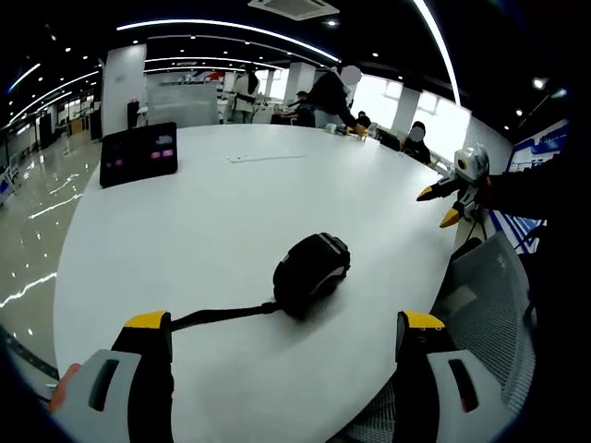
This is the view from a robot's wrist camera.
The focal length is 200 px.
In this photo, of the spot at pixel (271, 350) and the spot at pixel (434, 105), the more distant one is the spot at pixel (434, 105).
The camera's distance to the spot at pixel (174, 104) is greater than its distance to the tape measure seen at (312, 268) by 627 millimetres.
Relative to the camera, the spot at pixel (241, 175) is deeper than the spot at pixel (279, 341) by 291 millimetres.
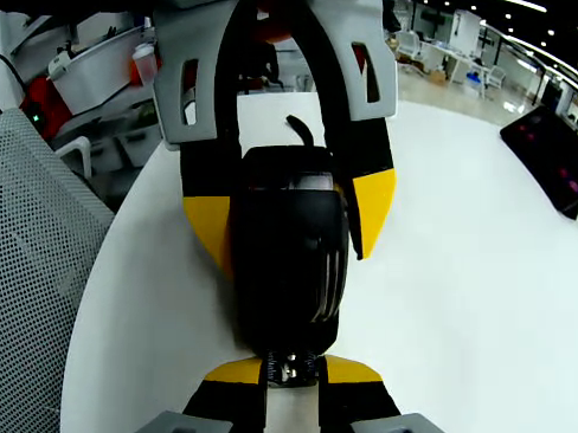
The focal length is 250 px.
In this photo, of the spot at pixel (107, 75) and the tape measure seen at (288, 252), the more distant one is the spot at pixel (107, 75).
The camera's distance to the spot at pixel (436, 148) is greater than its distance to the spot at pixel (505, 236) by 92 millimetres.
Relative to the camera, the spot at pixel (415, 70) is deeper than the spot at pixel (471, 404) by 3127 millimetres.
